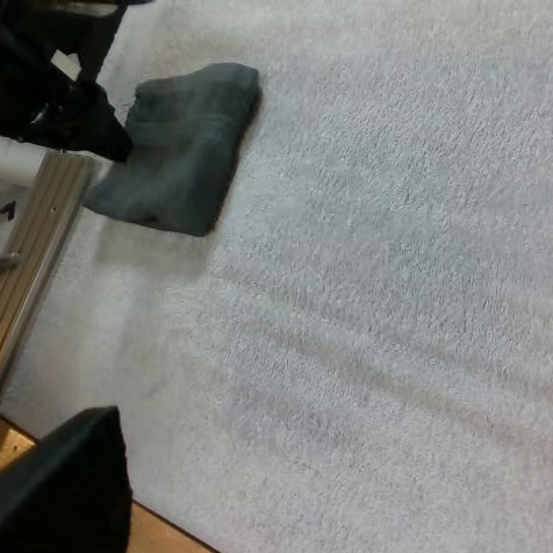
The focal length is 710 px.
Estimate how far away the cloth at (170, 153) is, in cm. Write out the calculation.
Physical size ≈ 14.8 cm
Endpoints: (146, 224), (200, 70)
Size in the image = √((200 − 146)² + (224 − 70)²) = 163 px
Depth = focal length × physical size ÷ size in the image = 710 × 14.8 ÷ 163 = 64.5 cm
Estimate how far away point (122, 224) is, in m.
0.67
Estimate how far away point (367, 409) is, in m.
0.46
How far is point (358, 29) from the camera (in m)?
0.58
